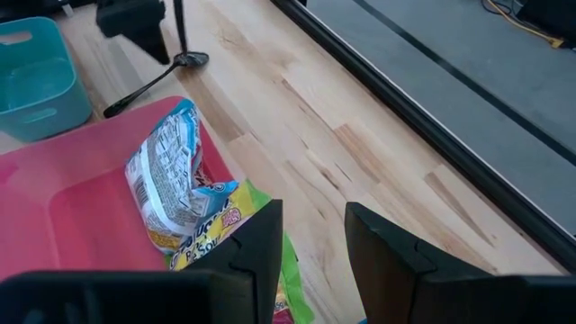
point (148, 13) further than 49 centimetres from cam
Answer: no
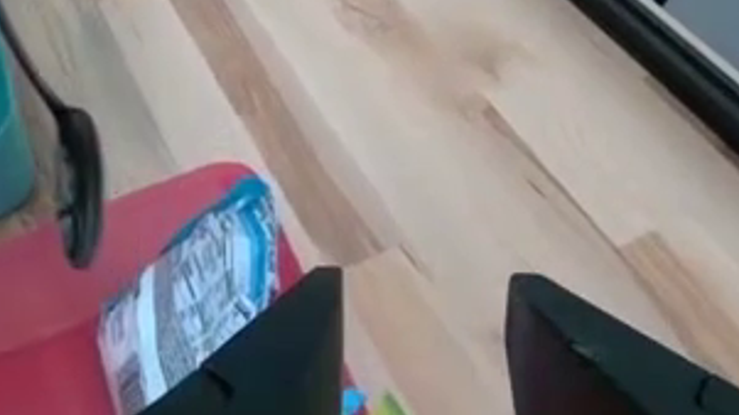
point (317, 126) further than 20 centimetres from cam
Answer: yes
